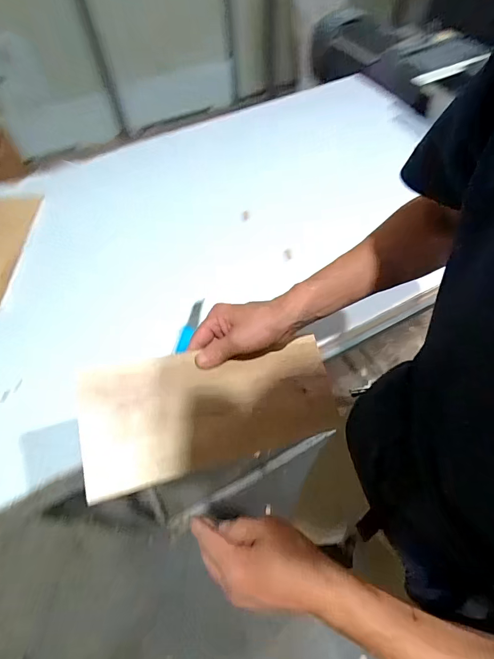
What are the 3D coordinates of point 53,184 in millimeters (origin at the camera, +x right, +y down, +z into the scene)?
(-484, -363, 908)

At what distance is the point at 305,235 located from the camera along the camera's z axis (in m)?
1.316

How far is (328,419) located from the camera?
0.450 meters

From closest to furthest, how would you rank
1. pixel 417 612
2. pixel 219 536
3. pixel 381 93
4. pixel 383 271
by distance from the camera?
pixel 417 612
pixel 219 536
pixel 383 271
pixel 381 93

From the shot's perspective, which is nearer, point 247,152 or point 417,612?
point 417,612

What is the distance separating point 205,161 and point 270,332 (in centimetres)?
85.8

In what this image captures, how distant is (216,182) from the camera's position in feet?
3.698

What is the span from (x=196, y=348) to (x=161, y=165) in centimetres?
81.3

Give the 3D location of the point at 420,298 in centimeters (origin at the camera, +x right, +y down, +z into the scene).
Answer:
(30.7, -5.4, 62.7)

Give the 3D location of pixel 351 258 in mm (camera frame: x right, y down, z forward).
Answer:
(124, -84, 420)

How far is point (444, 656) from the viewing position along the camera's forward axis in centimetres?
26.7

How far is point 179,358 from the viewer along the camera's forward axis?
425 mm

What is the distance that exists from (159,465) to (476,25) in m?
1.507

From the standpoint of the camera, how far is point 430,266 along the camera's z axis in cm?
41.3

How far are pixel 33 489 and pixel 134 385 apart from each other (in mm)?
236

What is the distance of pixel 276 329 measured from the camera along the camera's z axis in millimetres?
406

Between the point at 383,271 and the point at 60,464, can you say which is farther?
the point at 60,464

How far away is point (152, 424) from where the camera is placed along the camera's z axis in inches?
15.16

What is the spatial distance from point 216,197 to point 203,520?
3.297 feet

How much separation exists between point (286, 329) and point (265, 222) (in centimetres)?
91.2

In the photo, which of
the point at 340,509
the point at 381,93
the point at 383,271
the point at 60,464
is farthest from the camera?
the point at 381,93

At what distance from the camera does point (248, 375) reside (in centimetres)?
44.6

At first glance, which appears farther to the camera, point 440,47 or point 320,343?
point 440,47
